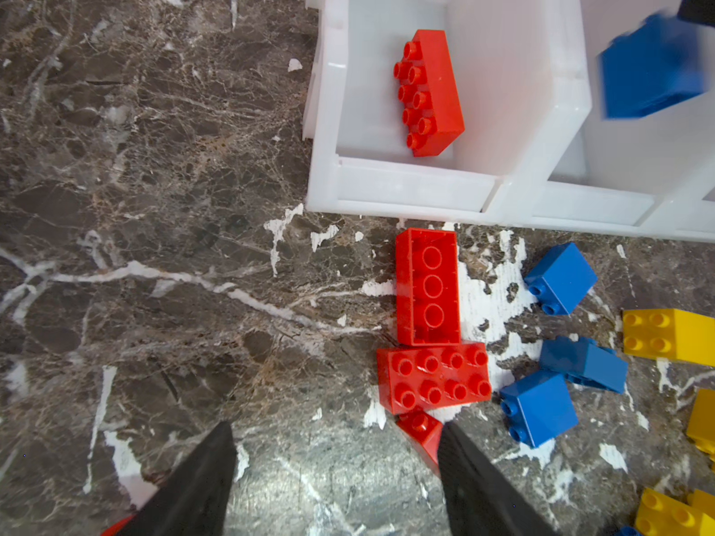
Input: Quick one: depth of the spot at [548, 410]?
Output: That's 20.3 cm.
Input: Estimate the distance between the camera and the spot at [233, 341].
Output: The depth is 16.6 cm.
Input: Please give distance of the small red lego seen at [422, 433] from the spot at [333, 174].
Output: That's roughly 13.5 cm.
Input: Could you check which is nearer to the camera, the spot at [59, 200] or the spot at [227, 73]?
Output: It looks like the spot at [59, 200] is nearer.
Input: Camera-wise, the small red lego seen at [422, 433] or the spot at [412, 108], which is closer?
Output: The nearer one is the small red lego seen at [422, 433].
Input: Which lies at a shorter distance from the camera: the spot at [271, 168] or the spot at [333, 174]?
Output: The spot at [333, 174] is closer to the camera.
